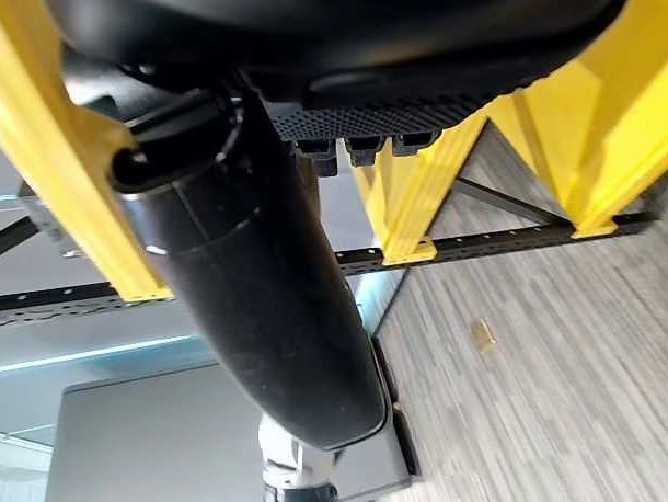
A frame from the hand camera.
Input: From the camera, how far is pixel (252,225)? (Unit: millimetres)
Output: It's 55 mm away.
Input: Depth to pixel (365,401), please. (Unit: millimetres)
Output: Maybe 84 mm.
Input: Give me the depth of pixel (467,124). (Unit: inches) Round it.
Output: 13 in or so.
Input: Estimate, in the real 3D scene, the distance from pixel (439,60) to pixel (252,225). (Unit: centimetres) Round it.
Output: About 4 cm apart.
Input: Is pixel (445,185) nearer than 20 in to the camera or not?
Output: yes
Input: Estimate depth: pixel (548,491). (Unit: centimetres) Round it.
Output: I'd say 93 cm.
